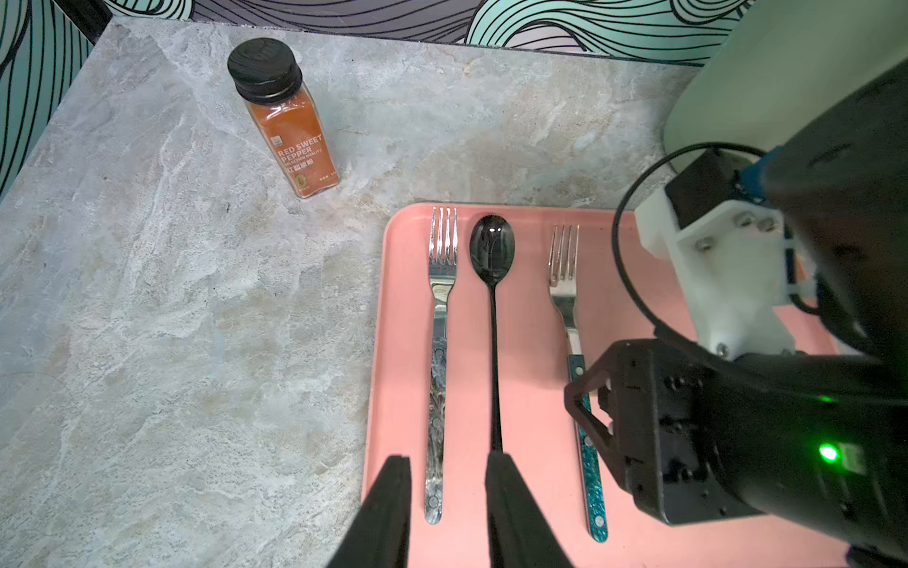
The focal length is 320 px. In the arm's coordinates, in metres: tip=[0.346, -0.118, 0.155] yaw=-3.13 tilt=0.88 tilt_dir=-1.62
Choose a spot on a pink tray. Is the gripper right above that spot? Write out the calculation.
Pink tray: at (761, 541)
Where the gripper would land: (437, 448)
Error right in the picture ≈ 0.225 m
Error up in the picture ≈ -0.058 m
Picture right, in the arm's axes = (cos(yaw), sin(yaw)) = (cos(-3.13), sin(-3.13)) = (-1.000, -0.012)
Picture up, in the arm's axes = (-sin(yaw), cos(yaw)) = (0.012, -1.000)
Move = error right · picture right + error up · picture up = 0.225 · (-1.000, -0.012) + (-0.058) · (0.012, -1.000) = (-0.226, 0.055) m
Goal = tip + move = (0.346, -0.118) + (-0.226, 0.055) = (0.120, -0.063) m
Length of the move = √((-0.226)² + 0.055²) = 0.233 m
Lined up (within 0.02 m)? 0.233 ≥ 0.02, so no
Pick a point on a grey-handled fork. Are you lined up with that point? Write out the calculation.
Grey-handled fork: at (565, 235)
Where the gripper would land: (437, 448)
Error right in the picture ≈ 0.118 m
Error up in the picture ≈ 0.166 m
Picture right, in the arm's axes = (cos(yaw), sin(yaw)) = (cos(-3.13), sin(-3.13)) = (-1.000, -0.012)
Picture up, in the arm's axes = (-sin(yaw), cos(yaw)) = (0.012, -1.000)
Move = error right · picture right + error up · picture up = 0.118 · (-1.000, -0.012) + 0.166 · (0.012, -1.000) = (-0.116, -0.167) m
Goal = tip + move = (0.346, -0.118) + (-0.116, -0.167) = (0.230, -0.285) m
Length of the move = √((-0.116)² + (-0.167)²) = 0.203 m
Lined up (within 0.02 m)? 0.203 ≥ 0.02, so no
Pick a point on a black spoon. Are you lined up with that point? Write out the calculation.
Black spoon: at (493, 235)
Where the gripper would land: (437, 448)
Error right in the picture ≈ 0.046 m
Error up in the picture ≈ 0.151 m
Picture right, in the arm's axes = (cos(yaw), sin(yaw)) = (cos(-3.13), sin(-3.13)) = (-1.000, -0.012)
Picture up, in the arm's axes = (-sin(yaw), cos(yaw)) = (0.012, -1.000)
Move = error right · picture right + error up · picture up = 0.046 · (-1.000, -0.012) + 0.151 · (0.012, -1.000) = (-0.044, -0.152) m
Goal = tip + move = (0.346, -0.118) + (-0.044, -0.152) = (0.302, -0.270) m
Length of the move = √((-0.044)² + (-0.152)²) = 0.158 m
Lined up (within 0.02 m)? 0.158 ≥ 0.02, so no
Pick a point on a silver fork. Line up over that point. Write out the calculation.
Silver fork: at (442, 239)
Where the gripper would land: (437, 448)
Error right in the picture ≈ 0.003 m
Error up in the picture ≈ 0.156 m
Picture right, in the arm's axes = (cos(yaw), sin(yaw)) = (cos(-3.13), sin(-3.13)) = (-1.000, -0.012)
Picture up, in the arm's axes = (-sin(yaw), cos(yaw)) = (0.012, -1.000)
Move = error right · picture right + error up · picture up = 0.003 · (-1.000, -0.012) + 0.156 · (0.012, -1.000) = (-0.001, -0.156) m
Goal = tip + move = (0.346, -0.118) + (-0.001, -0.156) = (0.345, -0.274) m
Length of the move = √((-0.001)² + (-0.156)²) = 0.156 m
Lined up already (within 0.02 m)? 0.156 ≥ 0.02, so no
